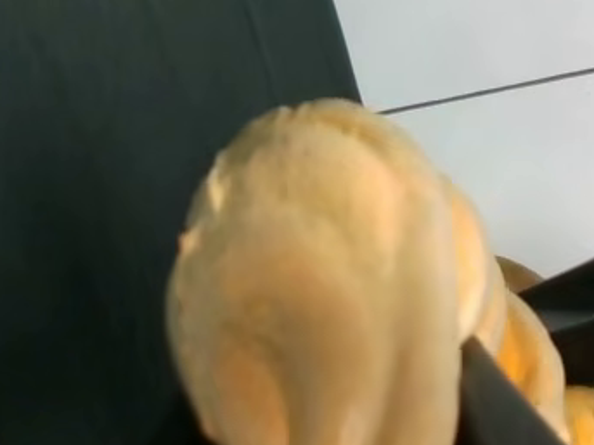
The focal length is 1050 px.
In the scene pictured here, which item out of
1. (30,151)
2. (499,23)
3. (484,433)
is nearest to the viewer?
(484,433)

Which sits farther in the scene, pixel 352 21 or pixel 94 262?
pixel 352 21

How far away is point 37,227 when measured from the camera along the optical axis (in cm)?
32.5

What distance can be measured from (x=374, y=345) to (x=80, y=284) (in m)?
0.261

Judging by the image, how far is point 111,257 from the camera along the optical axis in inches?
14.09

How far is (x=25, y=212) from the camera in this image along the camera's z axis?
12.59 inches

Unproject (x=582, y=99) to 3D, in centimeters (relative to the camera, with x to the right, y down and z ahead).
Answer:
(16.8, -7.2, 61.7)

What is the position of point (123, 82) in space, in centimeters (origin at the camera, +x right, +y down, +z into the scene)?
(-6.2, -5.0, 37.3)

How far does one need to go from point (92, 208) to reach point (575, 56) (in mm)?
356

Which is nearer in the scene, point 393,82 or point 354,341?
point 354,341

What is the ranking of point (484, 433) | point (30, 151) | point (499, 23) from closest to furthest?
point (484, 433), point (30, 151), point (499, 23)

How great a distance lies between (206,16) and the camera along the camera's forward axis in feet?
1.433

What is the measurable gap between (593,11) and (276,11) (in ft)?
0.651

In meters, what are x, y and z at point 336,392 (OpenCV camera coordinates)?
(0.003, 0.014, 0.090)

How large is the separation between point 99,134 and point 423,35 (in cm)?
31.9

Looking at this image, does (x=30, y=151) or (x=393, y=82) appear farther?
(x=393, y=82)

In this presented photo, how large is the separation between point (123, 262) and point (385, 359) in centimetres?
28.0

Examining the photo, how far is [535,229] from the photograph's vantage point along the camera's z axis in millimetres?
665

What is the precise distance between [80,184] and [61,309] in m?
0.041

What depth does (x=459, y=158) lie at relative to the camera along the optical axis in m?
0.658

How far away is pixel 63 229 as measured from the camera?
1.102 ft

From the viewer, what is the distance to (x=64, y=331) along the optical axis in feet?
1.095

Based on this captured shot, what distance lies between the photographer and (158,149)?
1.274ft
